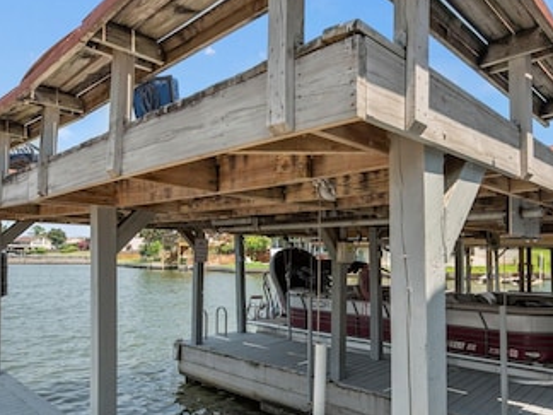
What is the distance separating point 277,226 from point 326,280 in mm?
5201

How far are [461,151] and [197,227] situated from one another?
286 inches

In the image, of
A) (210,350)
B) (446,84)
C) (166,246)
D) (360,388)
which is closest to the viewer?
(446,84)

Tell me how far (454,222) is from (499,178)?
4.02ft

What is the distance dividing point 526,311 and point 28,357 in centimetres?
1183

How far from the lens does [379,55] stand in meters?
1.62

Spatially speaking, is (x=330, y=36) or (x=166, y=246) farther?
(x=166, y=246)

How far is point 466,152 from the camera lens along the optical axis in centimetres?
203

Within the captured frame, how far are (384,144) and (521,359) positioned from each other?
6.25 metres

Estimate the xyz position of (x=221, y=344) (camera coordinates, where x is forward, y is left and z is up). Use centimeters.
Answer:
(991, 116, -301)

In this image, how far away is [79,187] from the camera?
3.43 meters

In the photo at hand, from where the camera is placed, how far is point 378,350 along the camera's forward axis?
789 centimetres

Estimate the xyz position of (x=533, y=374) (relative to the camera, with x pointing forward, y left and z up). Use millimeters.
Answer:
(6277, -3861, -2510)

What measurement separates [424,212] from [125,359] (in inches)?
458

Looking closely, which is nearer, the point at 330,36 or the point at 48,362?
the point at 330,36

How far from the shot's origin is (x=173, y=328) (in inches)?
652

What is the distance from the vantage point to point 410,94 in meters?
1.70

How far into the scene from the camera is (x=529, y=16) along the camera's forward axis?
246cm

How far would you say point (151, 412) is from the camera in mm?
7989

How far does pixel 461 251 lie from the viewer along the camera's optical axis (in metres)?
10.9

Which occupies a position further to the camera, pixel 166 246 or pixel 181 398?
pixel 166 246

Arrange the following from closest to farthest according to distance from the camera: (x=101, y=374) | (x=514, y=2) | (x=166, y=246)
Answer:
(x=514, y=2), (x=101, y=374), (x=166, y=246)

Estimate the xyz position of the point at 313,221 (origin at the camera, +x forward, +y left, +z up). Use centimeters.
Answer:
(662, -57, -22)
